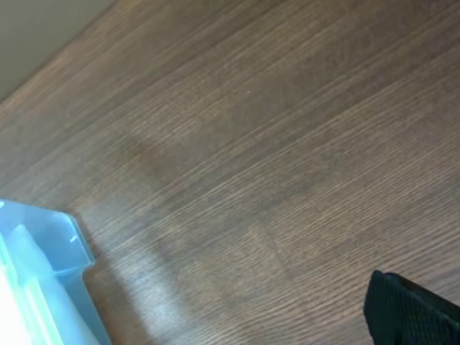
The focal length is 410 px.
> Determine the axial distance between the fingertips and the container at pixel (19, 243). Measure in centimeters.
Approximately 17.6 cm.
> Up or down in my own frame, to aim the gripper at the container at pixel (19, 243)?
Down.
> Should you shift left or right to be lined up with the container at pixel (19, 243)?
Left.
